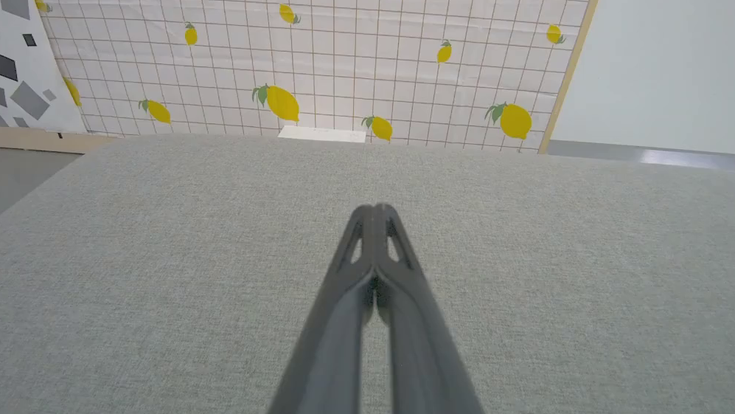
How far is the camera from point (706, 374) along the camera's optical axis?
21.0cm

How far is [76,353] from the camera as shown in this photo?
0.21 meters

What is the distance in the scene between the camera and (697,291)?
263 millimetres

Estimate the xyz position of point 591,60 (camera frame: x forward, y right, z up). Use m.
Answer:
(1.005, 0.632, 0.413)

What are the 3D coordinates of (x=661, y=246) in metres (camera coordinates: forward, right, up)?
(0.302, 0.245, -0.033)

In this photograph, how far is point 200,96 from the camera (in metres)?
0.94

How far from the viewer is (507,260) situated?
0.918 ft

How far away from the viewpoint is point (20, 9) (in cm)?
81.9

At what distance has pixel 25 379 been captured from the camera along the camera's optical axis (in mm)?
196

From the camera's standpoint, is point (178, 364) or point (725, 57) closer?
point (178, 364)

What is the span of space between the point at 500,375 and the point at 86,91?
120.1 centimetres

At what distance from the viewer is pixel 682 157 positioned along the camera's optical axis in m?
1.17

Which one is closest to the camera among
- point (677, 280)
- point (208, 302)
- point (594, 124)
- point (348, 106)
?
point (208, 302)

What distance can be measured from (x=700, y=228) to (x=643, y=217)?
0.165ft

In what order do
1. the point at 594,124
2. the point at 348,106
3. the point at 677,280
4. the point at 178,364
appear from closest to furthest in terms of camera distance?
the point at 178,364 < the point at 677,280 < the point at 348,106 < the point at 594,124

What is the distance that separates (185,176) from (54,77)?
0.92 meters

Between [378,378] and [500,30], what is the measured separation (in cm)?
83.8

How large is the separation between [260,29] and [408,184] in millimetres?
684

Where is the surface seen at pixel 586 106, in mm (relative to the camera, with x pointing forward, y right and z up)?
(1086, 661, 304)

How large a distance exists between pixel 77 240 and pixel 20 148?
1.21m

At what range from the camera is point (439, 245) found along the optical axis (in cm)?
29.0

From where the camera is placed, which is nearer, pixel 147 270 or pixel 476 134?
pixel 147 270

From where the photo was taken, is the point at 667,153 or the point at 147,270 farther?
the point at 667,153
